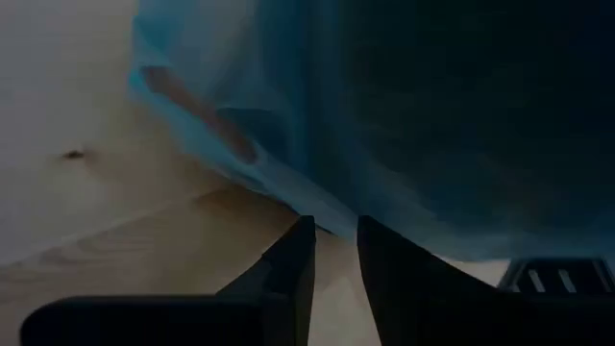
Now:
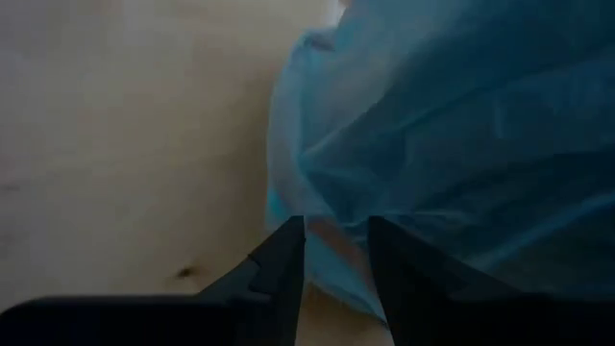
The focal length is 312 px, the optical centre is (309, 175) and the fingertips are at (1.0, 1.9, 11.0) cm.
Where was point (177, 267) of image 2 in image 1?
[63, 151]
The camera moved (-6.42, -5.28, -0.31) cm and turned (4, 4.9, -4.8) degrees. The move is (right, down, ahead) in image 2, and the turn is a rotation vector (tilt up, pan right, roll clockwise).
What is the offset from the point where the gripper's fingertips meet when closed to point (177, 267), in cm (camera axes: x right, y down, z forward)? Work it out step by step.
Match in image 1: (63, 151)
Lens distortion: small
Corrected for the turn = (63, 151) rotated by (-4, -4.9, 4.8) degrees = (20, 149)
Parallax in x = 20 − 177 = -157 px
Pixels from centre = 20 − 309 = -289 px
Depth = (focal length × move right − pixels from centre × move ahead) ÷ parallax = (312 × (-6.42) − (-289) × (-0.31)) ÷ (-157) = (-2003.04 − 89.59) ÷ (-157) = -2092.63 ÷ (-157) = 13.3 cm
Right of the camera = (x − centre x) × depth ÷ focal length = (177 − 309) × 13.3 ÷ 312 = -5.6 cm
Down from the camera = (y − centre y) × depth ÷ focal length = (267 − 175) × 13.3 ÷ 312 = 3.9 cm
Offset = (right, down, depth) − fingertips = (-5.6, 3.9, 13.3) − (1.0, 1.9, 11.0) = (-6.6, 2.0, 2.3) cm
Is that point where the fingertips would close? no
